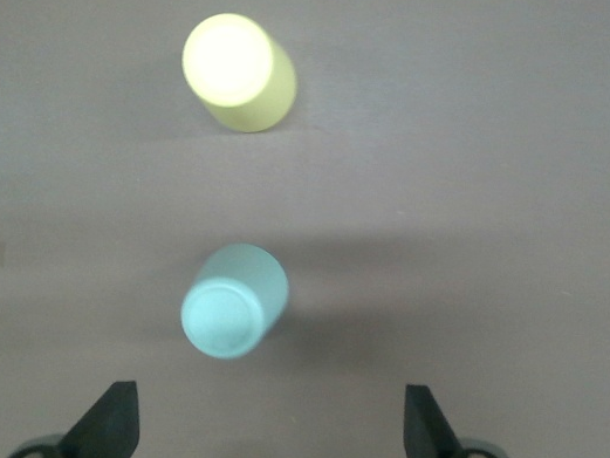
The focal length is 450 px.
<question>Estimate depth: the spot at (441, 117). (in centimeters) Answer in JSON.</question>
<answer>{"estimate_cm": 35.8}</answer>
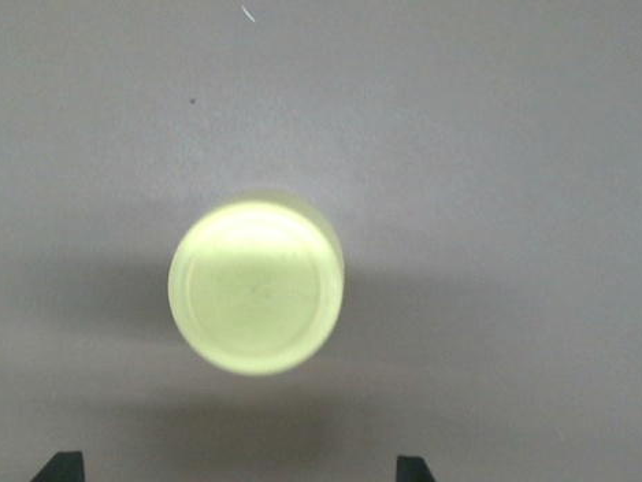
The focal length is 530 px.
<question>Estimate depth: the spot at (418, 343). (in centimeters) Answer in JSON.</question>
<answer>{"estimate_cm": 25.6}</answer>
